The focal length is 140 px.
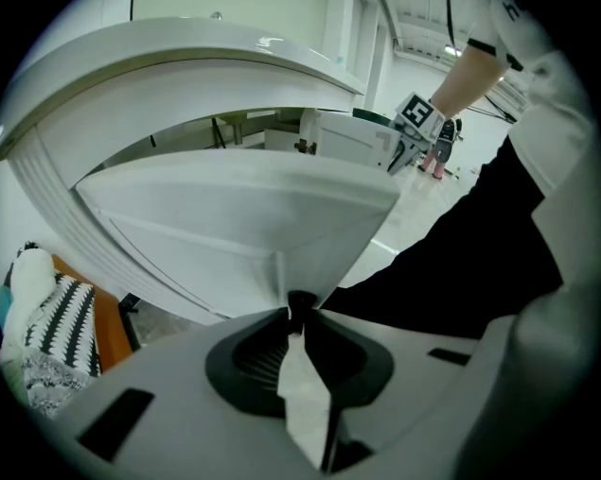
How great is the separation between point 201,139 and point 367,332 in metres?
0.793

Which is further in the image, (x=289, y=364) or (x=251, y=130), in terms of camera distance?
(x=251, y=130)

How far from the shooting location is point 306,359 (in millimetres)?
505

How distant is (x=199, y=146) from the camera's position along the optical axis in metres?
0.484

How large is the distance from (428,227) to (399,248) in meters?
0.526

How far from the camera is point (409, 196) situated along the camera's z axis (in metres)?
1.317

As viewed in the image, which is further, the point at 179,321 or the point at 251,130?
the point at 251,130

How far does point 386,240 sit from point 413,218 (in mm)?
480

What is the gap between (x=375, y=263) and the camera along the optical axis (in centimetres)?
84.3

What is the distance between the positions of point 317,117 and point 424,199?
1689mm

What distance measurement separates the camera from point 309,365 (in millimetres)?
490

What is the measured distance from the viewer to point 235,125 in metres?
0.417

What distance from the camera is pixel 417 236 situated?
996 millimetres

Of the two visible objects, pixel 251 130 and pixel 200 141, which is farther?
pixel 251 130

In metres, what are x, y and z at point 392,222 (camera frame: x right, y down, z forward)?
(0.752, -0.143, 1.055)

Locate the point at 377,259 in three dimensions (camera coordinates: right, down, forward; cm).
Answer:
(49.5, 12.6, 85.9)

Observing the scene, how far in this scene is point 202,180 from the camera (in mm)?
57
